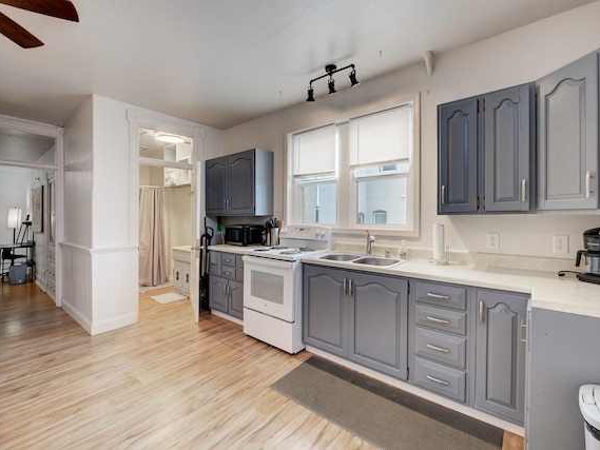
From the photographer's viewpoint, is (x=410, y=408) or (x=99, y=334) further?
(x=99, y=334)

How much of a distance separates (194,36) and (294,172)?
1775 millimetres

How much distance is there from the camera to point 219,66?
2.65 metres

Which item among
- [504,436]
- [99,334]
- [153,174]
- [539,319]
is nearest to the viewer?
[539,319]

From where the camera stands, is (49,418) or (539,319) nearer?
(539,319)

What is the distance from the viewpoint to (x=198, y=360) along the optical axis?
8.65 ft

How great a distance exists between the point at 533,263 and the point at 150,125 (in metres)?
4.25

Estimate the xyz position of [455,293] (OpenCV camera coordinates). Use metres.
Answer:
(0.99, 0.44, 1.85)

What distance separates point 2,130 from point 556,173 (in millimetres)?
6360

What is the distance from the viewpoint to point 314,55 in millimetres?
2431

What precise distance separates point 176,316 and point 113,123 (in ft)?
8.11

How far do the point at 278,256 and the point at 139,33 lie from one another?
2083 millimetres

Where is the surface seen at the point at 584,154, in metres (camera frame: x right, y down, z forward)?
(1.54, -0.38, 1.57)

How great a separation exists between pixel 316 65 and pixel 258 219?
2.08 meters

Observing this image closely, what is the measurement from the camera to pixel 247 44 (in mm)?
2288

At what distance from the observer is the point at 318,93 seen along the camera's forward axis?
3.17 metres

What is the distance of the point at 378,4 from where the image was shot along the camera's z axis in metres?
1.85

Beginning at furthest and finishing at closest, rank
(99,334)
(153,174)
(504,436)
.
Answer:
(153,174) → (99,334) → (504,436)

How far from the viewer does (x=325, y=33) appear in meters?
2.13

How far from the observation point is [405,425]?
1.82m

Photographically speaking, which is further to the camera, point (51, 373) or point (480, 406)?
point (51, 373)

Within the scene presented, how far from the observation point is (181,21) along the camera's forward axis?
2021mm

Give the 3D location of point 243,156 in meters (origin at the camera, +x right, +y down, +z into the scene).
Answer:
(-0.73, -0.88, 3.71)
